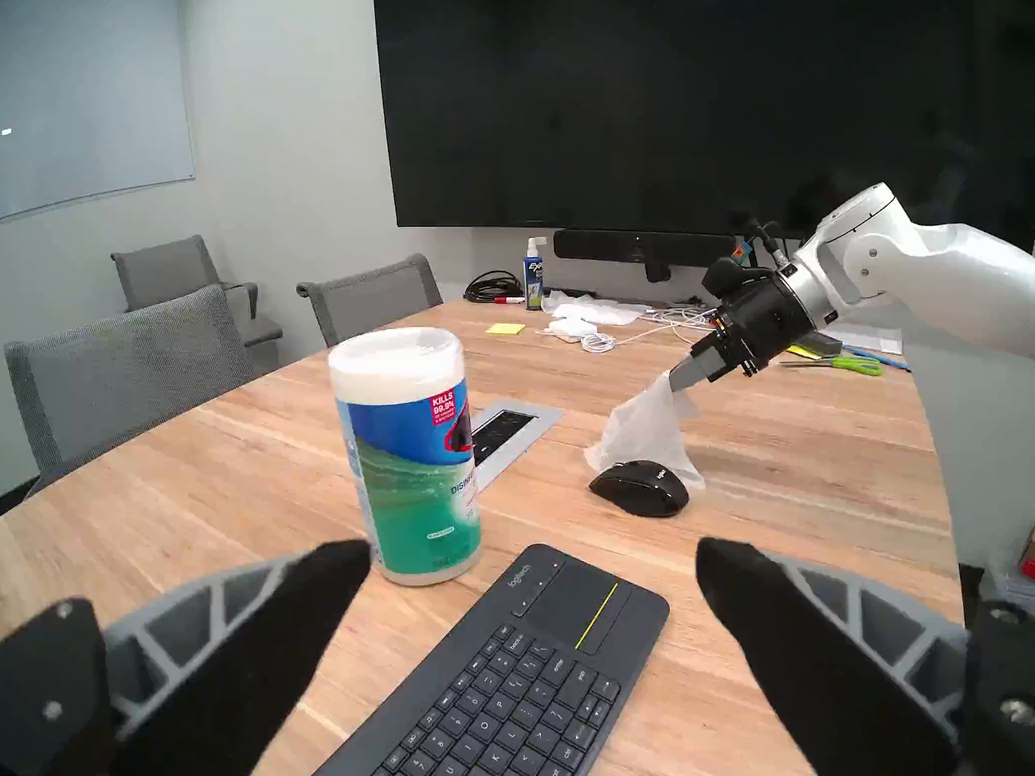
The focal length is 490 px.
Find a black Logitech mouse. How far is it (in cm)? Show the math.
Pixel: (641, 488)
Opposite edges: (608, 468), (681, 509)
Apparent span = √((681 − 608)² + (509 − 468)²) = 84 px
True span ≈ 8.8 cm
Depth = focal length × true span ÷ apparent span = 490 × 8.8 ÷ 84 = 51.3 cm
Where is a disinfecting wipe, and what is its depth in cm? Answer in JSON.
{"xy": [400, 377], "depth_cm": 34.6}
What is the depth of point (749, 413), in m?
0.728
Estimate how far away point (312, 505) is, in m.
0.550
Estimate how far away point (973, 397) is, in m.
1.060
